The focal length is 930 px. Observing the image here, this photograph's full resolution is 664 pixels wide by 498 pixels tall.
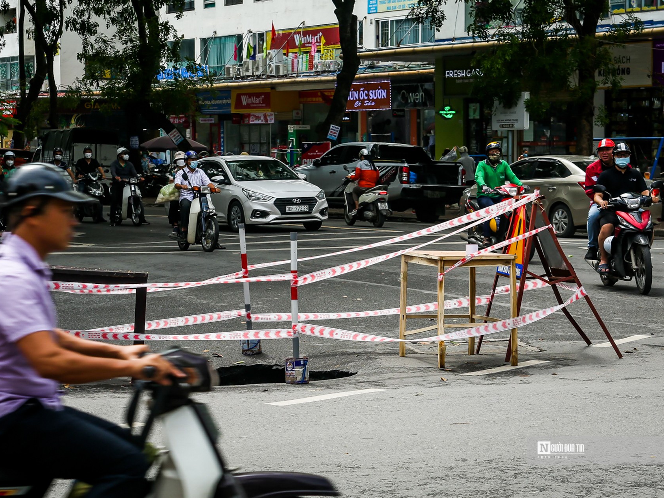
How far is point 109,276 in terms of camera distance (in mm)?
7202

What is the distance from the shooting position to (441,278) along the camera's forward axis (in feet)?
24.7

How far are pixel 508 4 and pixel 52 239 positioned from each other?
2390 cm

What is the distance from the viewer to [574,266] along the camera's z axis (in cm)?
1442

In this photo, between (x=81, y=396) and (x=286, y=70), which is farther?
(x=286, y=70)

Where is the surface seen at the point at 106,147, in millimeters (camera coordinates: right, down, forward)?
(-7858, -3546, 32110)

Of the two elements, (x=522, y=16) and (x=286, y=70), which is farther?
(x=286, y=70)

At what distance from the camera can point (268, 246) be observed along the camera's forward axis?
17282 mm

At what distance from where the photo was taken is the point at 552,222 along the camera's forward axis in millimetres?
19882

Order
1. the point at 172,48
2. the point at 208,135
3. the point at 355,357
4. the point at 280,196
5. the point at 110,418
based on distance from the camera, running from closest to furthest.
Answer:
the point at 110,418
the point at 355,357
the point at 280,196
the point at 172,48
the point at 208,135

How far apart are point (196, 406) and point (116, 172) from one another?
21274mm

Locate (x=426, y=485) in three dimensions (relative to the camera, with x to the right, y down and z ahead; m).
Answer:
(0.47, 1.18, 4.61)

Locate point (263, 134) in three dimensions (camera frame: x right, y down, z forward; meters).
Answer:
(-3.69, -6.20, 49.89)

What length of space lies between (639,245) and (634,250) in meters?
0.22

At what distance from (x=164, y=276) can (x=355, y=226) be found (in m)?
9.49

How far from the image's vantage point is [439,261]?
7.56 m

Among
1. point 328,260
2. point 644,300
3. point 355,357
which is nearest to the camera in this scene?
point 355,357

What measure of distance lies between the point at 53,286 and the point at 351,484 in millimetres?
3805

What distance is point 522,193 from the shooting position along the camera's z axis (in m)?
9.94

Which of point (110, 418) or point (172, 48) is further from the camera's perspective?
point (172, 48)

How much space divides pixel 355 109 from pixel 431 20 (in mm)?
11673

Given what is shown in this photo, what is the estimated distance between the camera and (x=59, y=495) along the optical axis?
4555 millimetres

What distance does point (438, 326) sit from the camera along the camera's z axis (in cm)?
770
